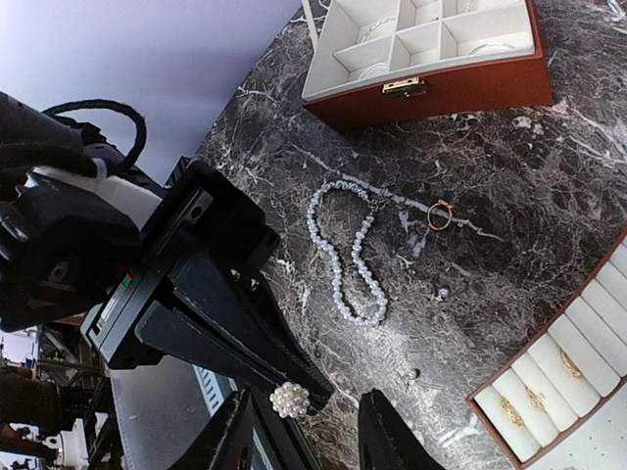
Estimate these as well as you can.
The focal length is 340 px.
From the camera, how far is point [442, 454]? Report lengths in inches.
roughly 7.6 inches
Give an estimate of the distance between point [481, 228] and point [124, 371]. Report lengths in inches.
roughly 27.7 inches
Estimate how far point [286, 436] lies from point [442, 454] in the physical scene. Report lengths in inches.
roughly 6.2 inches
